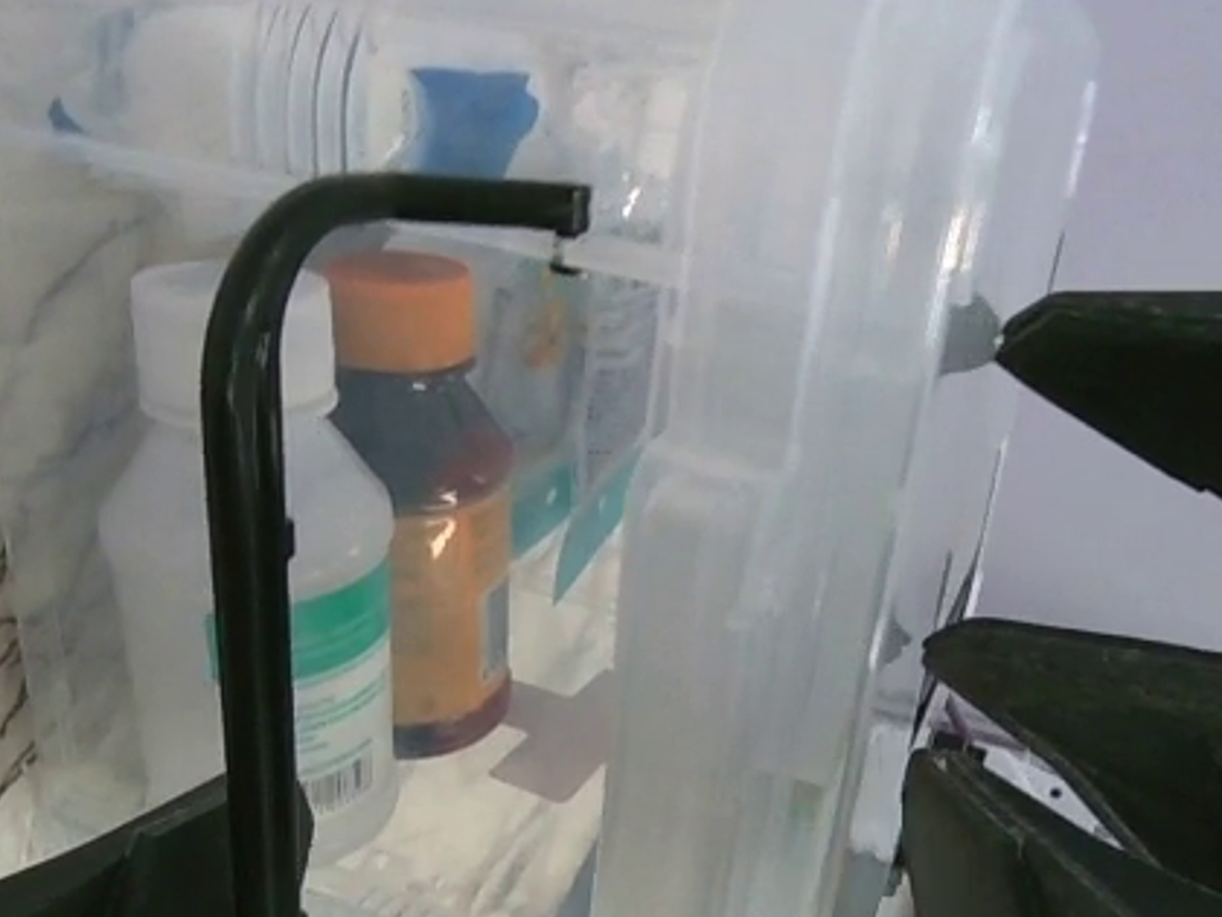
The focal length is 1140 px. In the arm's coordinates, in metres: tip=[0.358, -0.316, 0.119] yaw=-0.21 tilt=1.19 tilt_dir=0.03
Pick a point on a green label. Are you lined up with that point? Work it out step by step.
Green label: at (338, 630)
Where the gripper would land, going straight down: (15, 605)
Offset right in the picture ≈ 0.021 m
Offset up in the picture ≈ -0.007 m
Picture right, in the arm's axes = (cos(yaw), sin(yaw)) = (cos(-0.21), sin(-0.21)) = (0.978, -0.208)
Picture up, in the arm's axes = (-sin(yaw), cos(yaw)) = (0.208, 0.978)
Move = offset right × picture right + offset up × picture up = 0.021 × (0.978, -0.208) + (-0.007) × (0.208, 0.978) = (0.019, -0.011) m
Goal = tip + move = (0.358, -0.316) + (0.019, -0.011) = (0.377, -0.327) m
Distance to move = √(0.019² + (-0.011)²) = 0.022 m
Lined up (within 0.02 m)? 0.022 ≥ 0.02, so no
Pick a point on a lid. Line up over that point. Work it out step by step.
Lid: at (170, 298)
Where the gripper would land, going straight down: (15, 605)
Offset right in the picture ≈ 0.025 m
Offset up in the picture ≈ 0.044 m
Picture right, in the arm's axes = (cos(yaw), sin(yaw)) = (cos(-0.21), sin(-0.21)) = (0.978, -0.208)
Picture up, in the arm's axes = (-sin(yaw), cos(yaw)) = (0.208, 0.978)
Move = offset right × picture right + offset up × picture up = 0.025 × (0.978, -0.208) + 0.044 × (0.208, 0.978) = (0.034, 0.038) m
Goal = tip + move = (0.358, -0.316) + (0.034, 0.038) = (0.392, -0.278) m
Distance to move = √(0.034² + 0.038²) = 0.051 m
Lined up already (within 0.02 m)? 0.051 ≥ 0.02, so no
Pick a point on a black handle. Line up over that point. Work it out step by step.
Black handle: at (242, 406)
Where the gripper would land, going straight down: (15, 605)
Offset right in the picture ≈ -0.029 m, after correcting for the viewing angle (in raw pixels, the point is right of the landing spot)
Offset up in the picture ≈ 0.062 m
Picture right, in the arm's axes = (cos(yaw), sin(yaw)) = (cos(-0.21), sin(-0.21)) = (0.978, -0.208)
Picture up, in the arm's axes = (-sin(yaw), cos(yaw)) = (0.208, 0.978)
Move = offset right × picture right + offset up × picture up = -0.029 × (0.978, -0.208) + 0.062 × (0.208, 0.978) = (-0.015, 0.067) m
Goal = tip + move = (0.358, -0.316) + (-0.015, 0.067) = (0.343, -0.249) m
Distance to move = √((-0.015)² + 0.067²) = 0.069 m
Lined up already (within 0.02 m)? 0.069 ≥ 0.02, so no
